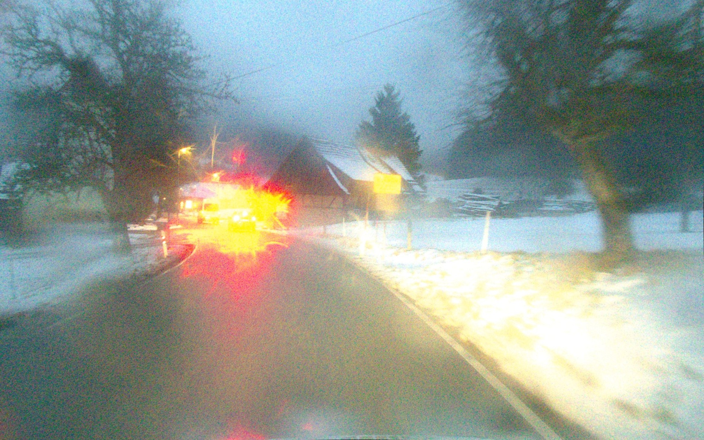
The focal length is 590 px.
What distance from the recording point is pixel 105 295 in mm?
11976

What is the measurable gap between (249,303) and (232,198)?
1716 inches

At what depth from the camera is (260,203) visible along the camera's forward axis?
53.3 metres

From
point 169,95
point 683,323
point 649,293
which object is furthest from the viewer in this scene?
point 169,95

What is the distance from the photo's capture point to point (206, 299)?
10.9 m

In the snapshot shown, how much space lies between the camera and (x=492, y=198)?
67052mm

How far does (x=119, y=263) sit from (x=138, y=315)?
14334 millimetres

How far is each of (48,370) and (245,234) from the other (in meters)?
38.2

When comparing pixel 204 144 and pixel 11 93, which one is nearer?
pixel 11 93

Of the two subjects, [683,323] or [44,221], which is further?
[44,221]

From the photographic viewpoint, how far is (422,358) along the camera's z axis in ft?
21.6

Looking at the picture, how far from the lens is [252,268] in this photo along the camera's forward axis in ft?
54.5

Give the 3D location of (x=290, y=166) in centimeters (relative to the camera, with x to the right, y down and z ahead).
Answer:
(-653, -459, 5740)

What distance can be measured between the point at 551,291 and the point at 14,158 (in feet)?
64.3

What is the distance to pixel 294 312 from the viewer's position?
31.3 feet

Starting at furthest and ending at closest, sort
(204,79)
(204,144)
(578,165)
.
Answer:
(204,144)
(204,79)
(578,165)

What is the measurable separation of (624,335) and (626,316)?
528 mm

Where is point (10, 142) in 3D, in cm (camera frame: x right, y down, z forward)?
(-1256, -256, 2145)

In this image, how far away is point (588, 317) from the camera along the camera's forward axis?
678 cm

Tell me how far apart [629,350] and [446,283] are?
6.33 meters

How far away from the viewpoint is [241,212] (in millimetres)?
43923

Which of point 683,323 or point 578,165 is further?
point 578,165

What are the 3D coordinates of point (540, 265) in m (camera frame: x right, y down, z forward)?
(3.45, 0.89, 11.20)
